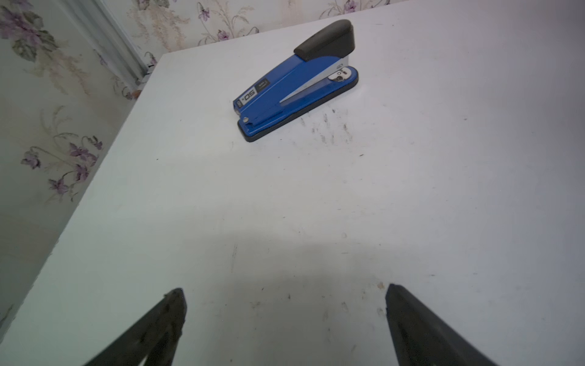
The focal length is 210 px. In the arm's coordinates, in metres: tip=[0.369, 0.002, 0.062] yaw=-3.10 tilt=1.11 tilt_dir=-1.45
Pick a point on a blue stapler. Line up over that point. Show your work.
Blue stapler: pixel (313, 75)
Going straight down, the gripper lands at: (302, 310)
Error right in the picture ≈ 0.026 m
Error up in the picture ≈ 0.185 m
Picture right, in the arm's axes = (cos(yaw), sin(yaw)) = (cos(-3.10), sin(-3.10)) = (-0.999, -0.042)
Picture up, in the arm's axes = (-sin(yaw), cos(yaw)) = (0.042, -0.999)
Move = error right × picture right + error up × picture up = 0.026 × (-0.999, -0.042) + 0.185 × (0.042, -0.999) = (-0.018, -0.186) m
Target = tip + move = (0.369, 0.002) + (-0.018, -0.186) = (0.351, -0.184) m
Distance to move = √((-0.018)² + (-0.186)²) = 0.187 m
Lined up already (within 0.02 m)? 0.187 ≥ 0.02, so no
